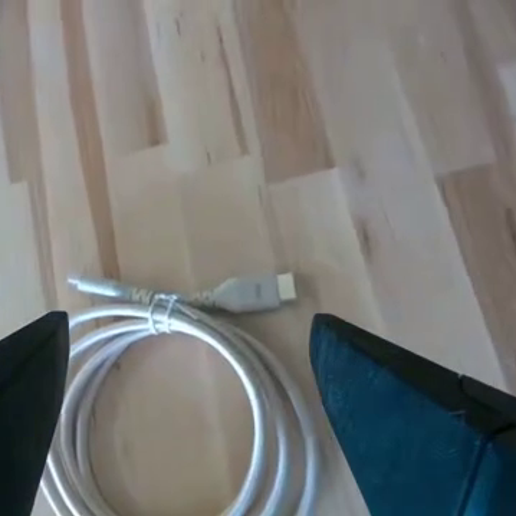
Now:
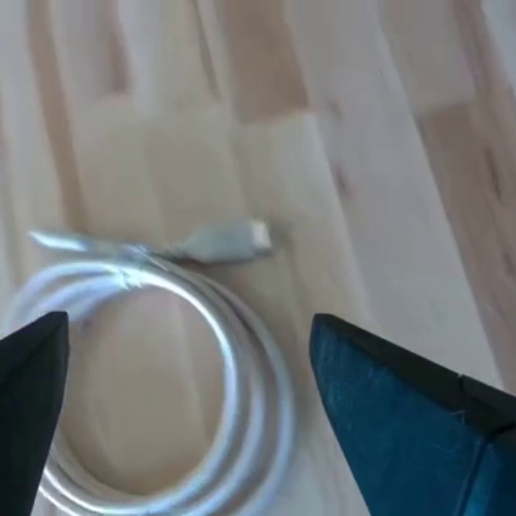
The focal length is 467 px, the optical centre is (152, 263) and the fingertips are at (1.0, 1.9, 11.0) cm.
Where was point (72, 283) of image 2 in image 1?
[103, 327]
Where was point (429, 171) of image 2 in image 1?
[450, 230]
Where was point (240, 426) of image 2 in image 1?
[265, 471]
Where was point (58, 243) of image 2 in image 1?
[90, 288]
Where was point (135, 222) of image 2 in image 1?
[167, 270]
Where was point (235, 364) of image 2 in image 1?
[259, 410]
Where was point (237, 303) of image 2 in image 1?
[264, 353]
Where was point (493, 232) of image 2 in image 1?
[515, 291]
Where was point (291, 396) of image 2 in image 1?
[314, 441]
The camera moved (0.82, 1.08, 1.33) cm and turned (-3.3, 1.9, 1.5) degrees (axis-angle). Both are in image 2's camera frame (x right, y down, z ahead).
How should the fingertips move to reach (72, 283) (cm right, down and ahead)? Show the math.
In image 1: (103, 327)
Lens distortion: small
Without the rotation = (103, 327) rotated by (3.3, -1.9, -1.5) degrees = (89, 301)
Parallax in y = 301 − 283 = 18 px
Pixels from centre = 301 − 263 = 38 px
Depth = (focal length × move down − pixels from centre × move ahead) ÷ parallax = (467 × 1.08 − 38 × 1.33) ÷ 18 = (504.36 − 50.54) ÷ 18 = 453.82 ÷ 18 = 25.2 cm
Right of the camera = (x − centre x) × depth ÷ focal length = (72 − 152) × 25.2 ÷ 467 = -4.3 cm
Down from the camera = (y − centre y) × depth ÷ focal length = (283 − 263) × 25.2 ÷ 467 = 1.1 cm
Offset = (right, down, depth) − fingertips = (-4.3, 1.1, 25.2) − (1.0, 1.9, 11.0) = (-5.3, -0.8, 14.2) cm
Would the fingertips close on that exact spot? no
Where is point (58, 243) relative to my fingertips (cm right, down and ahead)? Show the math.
In image 1: (90, 288)
Lens distortion: small
Without the rotation = (90, 288) rotated by (3.3, -1.9, -1.5) degrees = (75, 263)
Parallax in y = 263 − 243 = 20 px
Pixels from centre = 263 − 263 = 0 px
Depth = (focal length × move down − pixels from centre × move ahead) ÷ parallax = (467 × 1.08 − 0 × 1.33) ÷ 20 = (504.36 − 0) ÷ 20 = 504.36 ÷ 20 = 25.2 cm
Right of the camera = (x − centre x) × depth ÷ focal length = (58 − 152) × 25.2 ÷ 467 = -5.1 cm
Down from the camera = (y − centre y) × depth ÷ focal length = (243 − 263) × 25.2 ÷ 467 = -1.1 cm
Offset = (right, down, depth) − fingertips = (-5.1, -1.1, 25.2) − (1.0, 1.9, 11.0) = (-6.1, -3.0, 14.2) cm
Would the fingertips close on that exact spot? no
